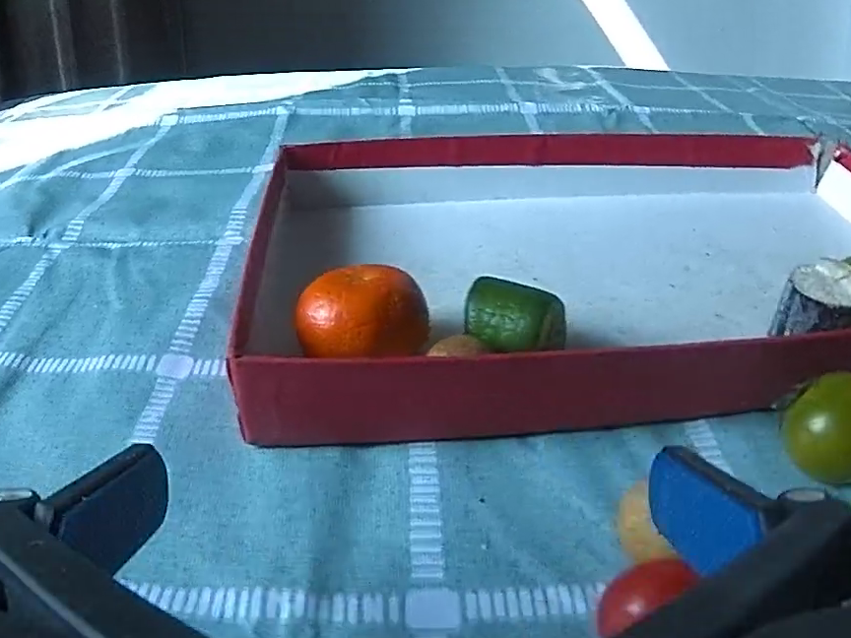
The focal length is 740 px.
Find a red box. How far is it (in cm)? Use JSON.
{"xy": [626, 384], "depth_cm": 21.1}
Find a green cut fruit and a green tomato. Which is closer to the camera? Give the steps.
Green cut fruit: at (513, 315), depth ≈ 23.2 cm
Green tomato: at (833, 428), depth ≈ 18.5 cm
Compare the depths: 18.5 < 23.2
Closer to the camera: green tomato
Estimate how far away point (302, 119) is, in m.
0.521
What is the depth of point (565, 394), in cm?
21.1
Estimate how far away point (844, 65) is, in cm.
102.4
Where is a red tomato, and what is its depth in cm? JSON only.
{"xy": [636, 596], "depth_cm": 13.9}
